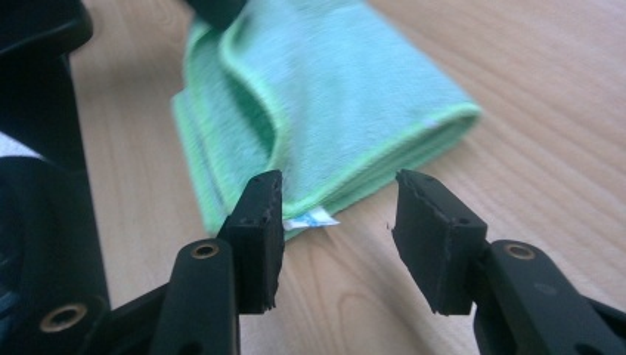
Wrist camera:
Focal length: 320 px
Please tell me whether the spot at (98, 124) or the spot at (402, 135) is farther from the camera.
the spot at (98, 124)

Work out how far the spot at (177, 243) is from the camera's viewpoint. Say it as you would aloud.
one hundred sixty-eight millimetres

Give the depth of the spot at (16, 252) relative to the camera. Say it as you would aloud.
one hundred eighty-five millimetres

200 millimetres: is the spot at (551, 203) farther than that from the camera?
no

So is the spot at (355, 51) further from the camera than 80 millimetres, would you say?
yes

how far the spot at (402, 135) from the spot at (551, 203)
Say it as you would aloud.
sixty-nine millimetres

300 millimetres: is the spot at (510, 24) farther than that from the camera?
no

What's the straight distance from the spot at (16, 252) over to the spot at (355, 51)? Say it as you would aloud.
two hundred twenty-three millimetres

